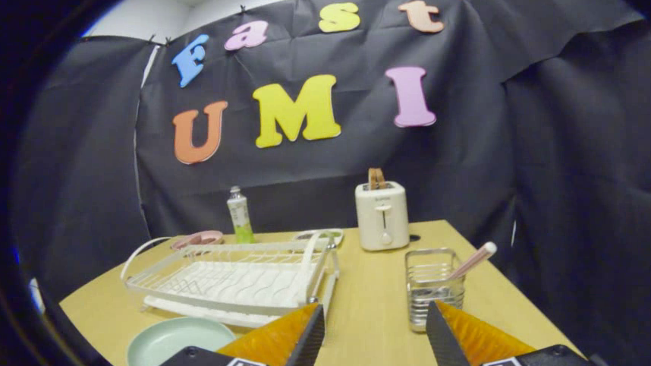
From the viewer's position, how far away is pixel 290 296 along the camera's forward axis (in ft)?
1.158

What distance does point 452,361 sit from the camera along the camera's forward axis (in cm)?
6.6

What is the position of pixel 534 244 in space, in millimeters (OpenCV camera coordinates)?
(724, 232, 597)

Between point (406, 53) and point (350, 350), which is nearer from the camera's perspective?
point (350, 350)

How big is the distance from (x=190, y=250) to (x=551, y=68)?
119.9 cm

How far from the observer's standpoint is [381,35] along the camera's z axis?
86.2 centimetres

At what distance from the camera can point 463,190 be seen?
2.654 ft

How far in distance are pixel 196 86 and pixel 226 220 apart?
73.5 centimetres

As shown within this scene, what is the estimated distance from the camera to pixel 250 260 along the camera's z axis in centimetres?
55.4

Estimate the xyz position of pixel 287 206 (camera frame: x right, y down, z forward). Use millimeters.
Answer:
(-147, 100, 916)

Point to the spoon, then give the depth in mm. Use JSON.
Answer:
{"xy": [471, 261], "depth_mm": 200}

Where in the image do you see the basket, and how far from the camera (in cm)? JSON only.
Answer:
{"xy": [433, 288], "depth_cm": 23.0}

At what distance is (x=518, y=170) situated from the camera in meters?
0.716

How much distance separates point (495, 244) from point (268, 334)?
99.3 centimetres

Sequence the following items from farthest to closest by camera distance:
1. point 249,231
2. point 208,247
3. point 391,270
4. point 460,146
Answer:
point 460,146 > point 249,231 > point 208,247 > point 391,270

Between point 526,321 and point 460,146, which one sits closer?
point 526,321

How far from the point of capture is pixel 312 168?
0.903 metres

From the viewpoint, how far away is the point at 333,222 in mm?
895

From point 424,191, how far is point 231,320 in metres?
0.793
